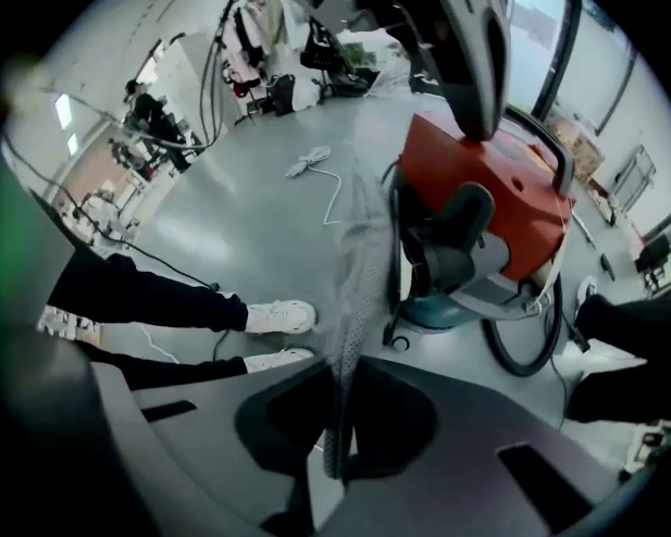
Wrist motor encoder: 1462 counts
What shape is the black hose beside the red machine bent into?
A curved loop
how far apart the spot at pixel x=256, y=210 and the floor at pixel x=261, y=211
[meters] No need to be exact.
Roughly 0.04m.
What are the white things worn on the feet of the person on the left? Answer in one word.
Shoes
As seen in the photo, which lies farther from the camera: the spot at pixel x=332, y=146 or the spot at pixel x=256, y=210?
The spot at pixel x=332, y=146.
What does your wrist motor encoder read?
The wrist motor encoder reads 1462 counts.
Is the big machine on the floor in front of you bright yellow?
No, it's red.
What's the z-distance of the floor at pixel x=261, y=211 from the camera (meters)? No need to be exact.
Roughly 0.73m.
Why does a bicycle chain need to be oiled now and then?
Oil reduces friction and wear and helps keep the chain from rusting.
